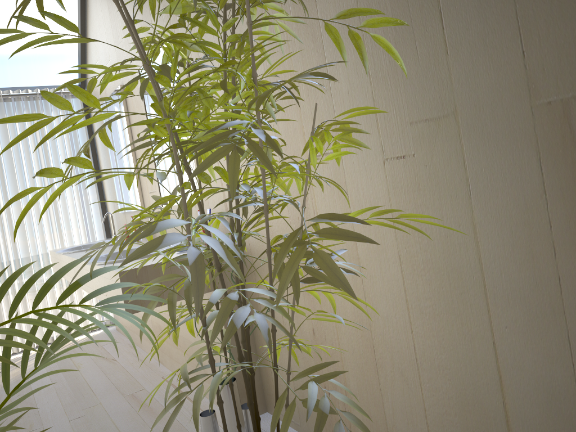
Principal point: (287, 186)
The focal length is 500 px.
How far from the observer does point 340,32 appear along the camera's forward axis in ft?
4.73

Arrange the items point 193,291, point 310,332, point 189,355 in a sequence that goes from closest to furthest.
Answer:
point 193,291
point 310,332
point 189,355

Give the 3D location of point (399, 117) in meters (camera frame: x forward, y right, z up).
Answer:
(1.30, 0.29, 0.18)

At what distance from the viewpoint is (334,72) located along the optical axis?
1.49 m

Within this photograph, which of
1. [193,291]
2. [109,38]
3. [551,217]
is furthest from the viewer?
[109,38]

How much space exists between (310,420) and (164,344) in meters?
1.38

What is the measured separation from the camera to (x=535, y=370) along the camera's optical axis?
3.53 ft

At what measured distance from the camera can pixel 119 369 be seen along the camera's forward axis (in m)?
3.18

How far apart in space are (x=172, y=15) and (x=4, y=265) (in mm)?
2627

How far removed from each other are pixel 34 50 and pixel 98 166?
35.5 feet

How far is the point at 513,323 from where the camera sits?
110cm

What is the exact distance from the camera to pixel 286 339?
45.7 inches

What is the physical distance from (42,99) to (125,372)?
2.40 meters

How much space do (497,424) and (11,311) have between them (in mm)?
1079

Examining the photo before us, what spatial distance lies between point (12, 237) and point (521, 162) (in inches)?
158

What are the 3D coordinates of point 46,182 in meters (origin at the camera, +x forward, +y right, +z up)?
(4.13, -2.00, 0.03)

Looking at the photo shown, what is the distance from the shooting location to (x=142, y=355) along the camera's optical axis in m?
3.41

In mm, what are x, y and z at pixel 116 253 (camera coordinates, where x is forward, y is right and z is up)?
(2733, -940, -372)

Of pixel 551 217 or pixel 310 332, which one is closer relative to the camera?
pixel 551 217

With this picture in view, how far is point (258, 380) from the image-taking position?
2242 millimetres

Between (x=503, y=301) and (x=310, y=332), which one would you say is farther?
(x=310, y=332)

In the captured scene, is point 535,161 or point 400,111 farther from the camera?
point 400,111

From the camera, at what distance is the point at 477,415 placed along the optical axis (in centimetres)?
123
